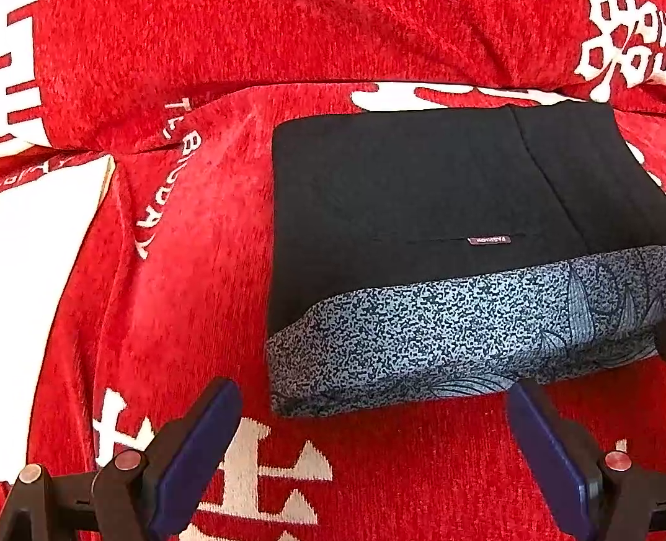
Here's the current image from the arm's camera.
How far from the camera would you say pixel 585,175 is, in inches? Pixel 585,175 sits about 7.8 in away.
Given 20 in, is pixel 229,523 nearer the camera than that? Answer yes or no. yes
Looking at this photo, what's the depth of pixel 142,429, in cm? Around 20.6 cm.
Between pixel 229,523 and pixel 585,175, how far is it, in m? Straight line: 0.294 m.
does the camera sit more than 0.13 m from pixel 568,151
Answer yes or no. yes
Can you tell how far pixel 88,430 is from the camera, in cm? Pixel 88,430 sits about 21.4 cm away.
